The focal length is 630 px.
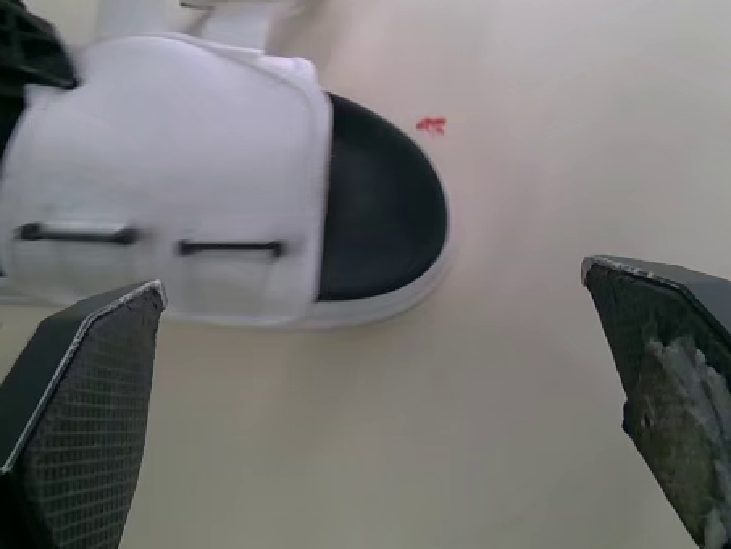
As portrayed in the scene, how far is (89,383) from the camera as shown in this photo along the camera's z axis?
0.238 feet

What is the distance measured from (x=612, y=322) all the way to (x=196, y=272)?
0.348 feet

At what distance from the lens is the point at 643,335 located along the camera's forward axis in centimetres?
8.5

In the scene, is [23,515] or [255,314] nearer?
[23,515]

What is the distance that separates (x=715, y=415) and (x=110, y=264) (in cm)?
14.1

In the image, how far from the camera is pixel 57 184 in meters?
0.16

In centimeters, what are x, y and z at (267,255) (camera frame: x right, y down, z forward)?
(-2.6, -0.5, 16.3)

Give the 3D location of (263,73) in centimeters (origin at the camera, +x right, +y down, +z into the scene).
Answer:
(-2.9, -5.8, 17.7)

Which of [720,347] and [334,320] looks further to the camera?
[334,320]

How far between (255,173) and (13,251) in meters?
0.07

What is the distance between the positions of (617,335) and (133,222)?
120mm

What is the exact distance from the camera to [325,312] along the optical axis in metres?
0.17

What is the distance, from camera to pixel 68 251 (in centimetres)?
16.1

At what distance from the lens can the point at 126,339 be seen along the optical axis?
8.7cm

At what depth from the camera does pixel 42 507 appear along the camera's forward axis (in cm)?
6.0

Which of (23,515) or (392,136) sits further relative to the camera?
(392,136)

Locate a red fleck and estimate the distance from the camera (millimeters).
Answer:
[430, 126], 236 millimeters

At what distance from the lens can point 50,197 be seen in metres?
0.16
